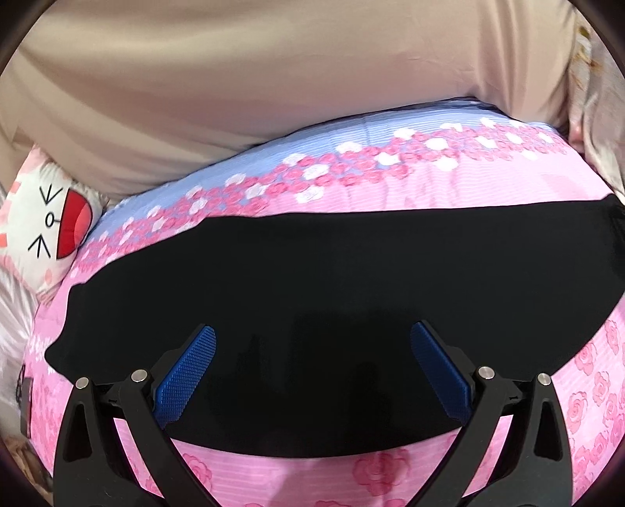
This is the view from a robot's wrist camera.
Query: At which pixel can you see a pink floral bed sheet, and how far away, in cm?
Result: (429,187), 25.0 centimetres
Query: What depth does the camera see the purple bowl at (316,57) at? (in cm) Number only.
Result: No purple bowl in this image.
